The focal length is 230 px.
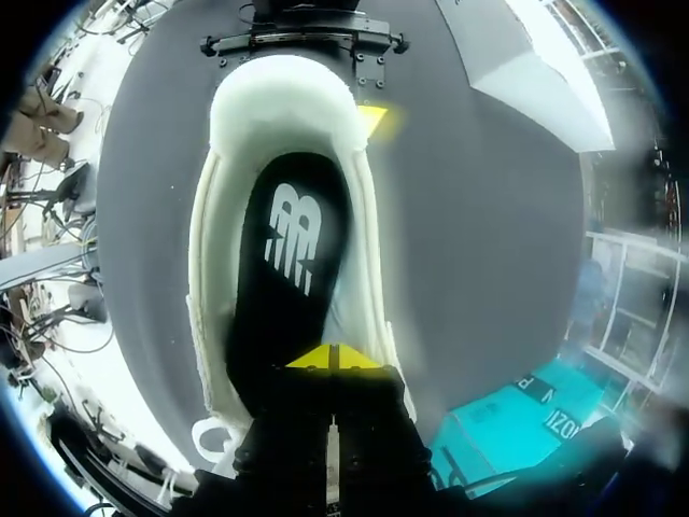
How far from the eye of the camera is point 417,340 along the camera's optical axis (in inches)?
7.59

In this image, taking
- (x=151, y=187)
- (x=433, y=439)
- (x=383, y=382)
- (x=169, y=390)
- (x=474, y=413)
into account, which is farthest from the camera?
(x=433, y=439)

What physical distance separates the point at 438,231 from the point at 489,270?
0.077 metres

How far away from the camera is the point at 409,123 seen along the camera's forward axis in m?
0.158

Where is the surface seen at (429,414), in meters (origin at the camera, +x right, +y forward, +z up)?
(0.113, 0.219, -0.190)

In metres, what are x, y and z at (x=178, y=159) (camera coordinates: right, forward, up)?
(-0.131, 0.139, 0.083)

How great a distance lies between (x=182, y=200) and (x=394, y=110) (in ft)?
0.614

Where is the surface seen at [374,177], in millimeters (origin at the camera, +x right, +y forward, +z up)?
(27, 163, 63)

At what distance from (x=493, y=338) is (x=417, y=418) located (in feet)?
0.437

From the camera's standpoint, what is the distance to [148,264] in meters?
0.150

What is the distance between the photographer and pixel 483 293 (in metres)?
0.195

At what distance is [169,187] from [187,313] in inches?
4.24

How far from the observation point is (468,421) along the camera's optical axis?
0.637 ft

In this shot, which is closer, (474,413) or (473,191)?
(473,191)

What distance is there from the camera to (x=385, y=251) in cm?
17.4

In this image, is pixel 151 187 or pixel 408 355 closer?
pixel 151 187

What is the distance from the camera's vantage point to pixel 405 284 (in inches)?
7.12

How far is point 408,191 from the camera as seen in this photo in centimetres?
16.8

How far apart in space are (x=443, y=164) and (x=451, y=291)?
0.113m

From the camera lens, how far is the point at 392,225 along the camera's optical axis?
171 mm

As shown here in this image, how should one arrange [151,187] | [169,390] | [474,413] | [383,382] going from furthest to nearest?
[474,413] > [169,390] > [151,187] > [383,382]

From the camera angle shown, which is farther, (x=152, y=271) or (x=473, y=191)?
(x=473, y=191)

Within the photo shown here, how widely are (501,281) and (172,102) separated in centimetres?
37.0
